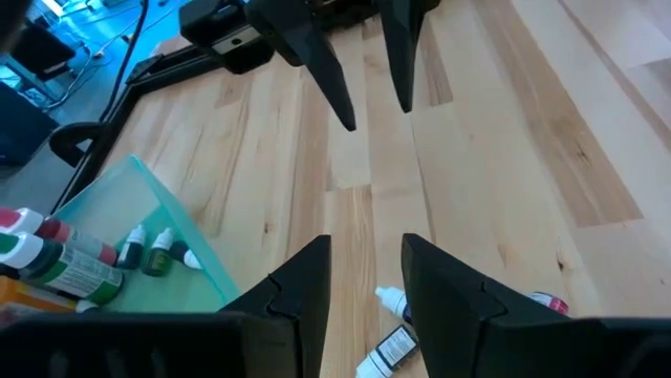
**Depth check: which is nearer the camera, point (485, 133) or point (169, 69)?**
Point (485, 133) is nearer.

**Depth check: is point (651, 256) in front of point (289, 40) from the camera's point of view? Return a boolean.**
false

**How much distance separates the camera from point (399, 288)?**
I'd estimate 0.243 m.

